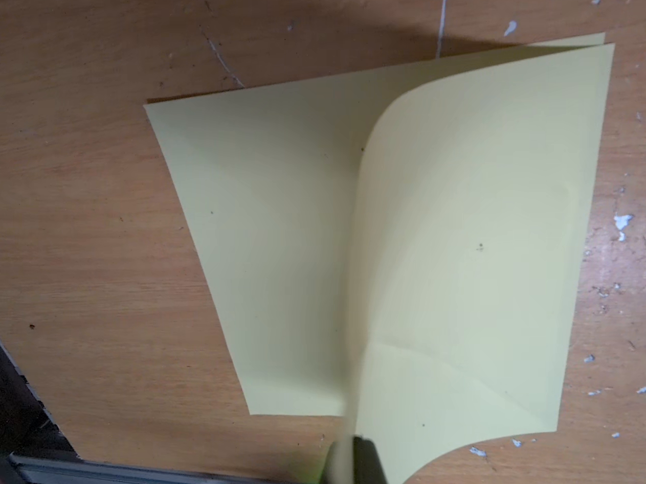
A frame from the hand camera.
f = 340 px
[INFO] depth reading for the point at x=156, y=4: 16 cm
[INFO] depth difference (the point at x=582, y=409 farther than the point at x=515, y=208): 4 cm
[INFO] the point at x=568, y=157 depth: 14 cm
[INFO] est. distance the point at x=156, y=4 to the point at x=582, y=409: 29 cm
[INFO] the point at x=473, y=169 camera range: 15 cm
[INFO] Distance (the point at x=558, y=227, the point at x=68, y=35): 24 cm
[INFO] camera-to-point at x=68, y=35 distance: 17 cm
